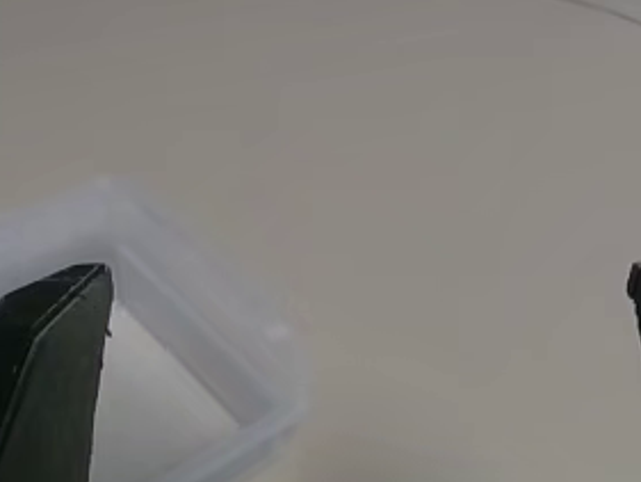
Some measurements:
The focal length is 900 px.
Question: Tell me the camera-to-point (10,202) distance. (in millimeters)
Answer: 356 mm.

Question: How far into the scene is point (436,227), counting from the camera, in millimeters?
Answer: 341 mm.

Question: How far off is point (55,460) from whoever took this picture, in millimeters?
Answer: 98 mm.

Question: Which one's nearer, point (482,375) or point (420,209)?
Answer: Point (482,375).

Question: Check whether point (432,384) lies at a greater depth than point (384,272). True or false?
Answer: False.

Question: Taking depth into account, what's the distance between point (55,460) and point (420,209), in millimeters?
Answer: 264 mm.

